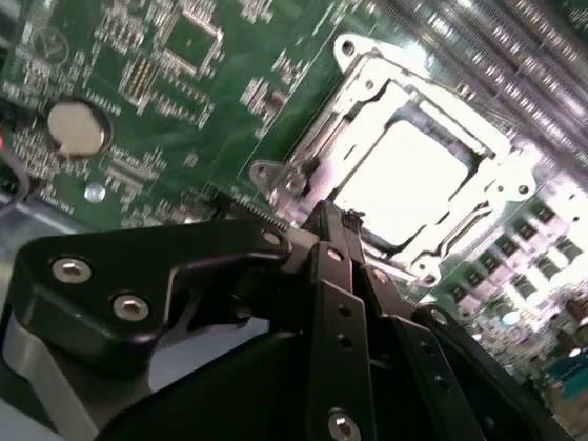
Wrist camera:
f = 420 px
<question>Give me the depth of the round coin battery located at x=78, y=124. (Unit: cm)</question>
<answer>Close to 15.1 centimetres.</answer>
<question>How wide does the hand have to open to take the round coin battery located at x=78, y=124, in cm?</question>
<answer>The round coin battery located at x=78, y=124: about 2.1 centimetres.</answer>
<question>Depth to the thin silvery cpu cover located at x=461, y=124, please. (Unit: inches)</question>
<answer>That's 6.2 inches.</answer>
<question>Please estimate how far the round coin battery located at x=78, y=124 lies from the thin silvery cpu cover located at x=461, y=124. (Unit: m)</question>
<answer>0.142 metres or so.</answer>
